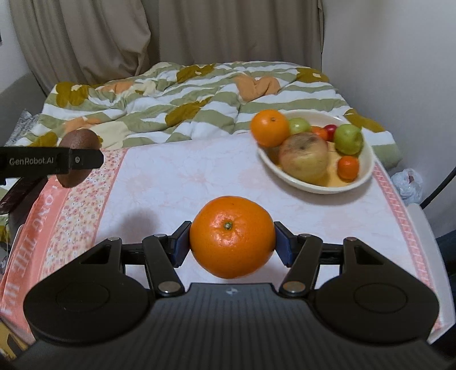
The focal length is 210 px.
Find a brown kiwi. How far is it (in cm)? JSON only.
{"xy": [79, 139], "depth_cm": 15.9}
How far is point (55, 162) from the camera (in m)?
0.091
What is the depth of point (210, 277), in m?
0.221
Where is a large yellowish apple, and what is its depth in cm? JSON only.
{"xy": [303, 154], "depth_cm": 26.2}
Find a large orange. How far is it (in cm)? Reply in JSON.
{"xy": [270, 127], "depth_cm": 29.0}
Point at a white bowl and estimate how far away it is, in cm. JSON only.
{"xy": [317, 118], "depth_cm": 38.3}
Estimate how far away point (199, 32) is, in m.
1.153
